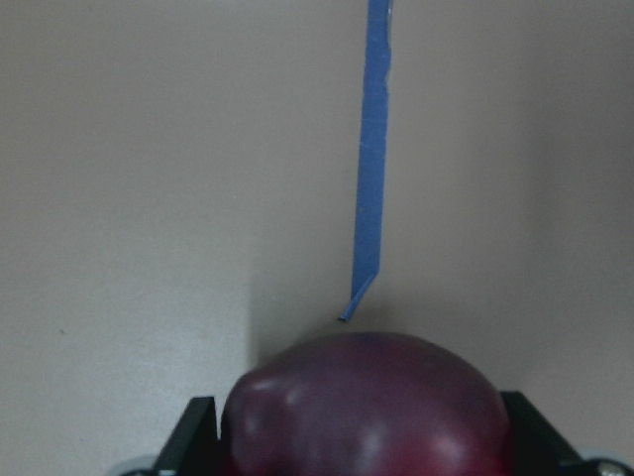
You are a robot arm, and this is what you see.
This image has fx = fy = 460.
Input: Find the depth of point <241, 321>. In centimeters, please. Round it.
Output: Estimated at 17 centimeters.
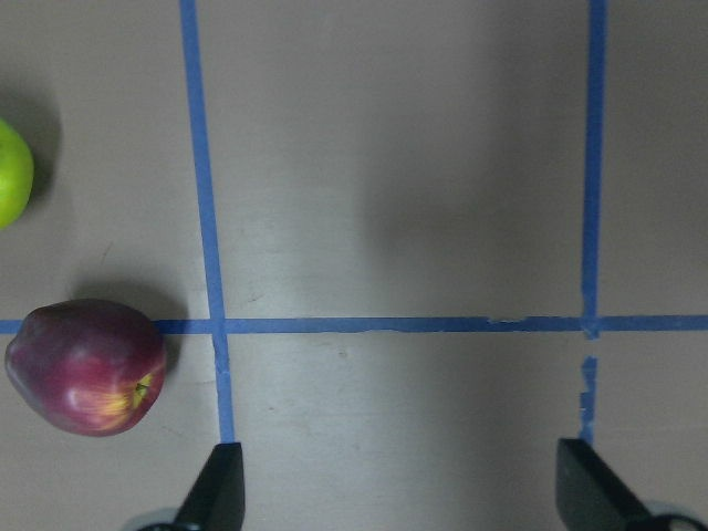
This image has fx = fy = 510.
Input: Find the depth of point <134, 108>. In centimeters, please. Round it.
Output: Estimated at 28 centimeters.
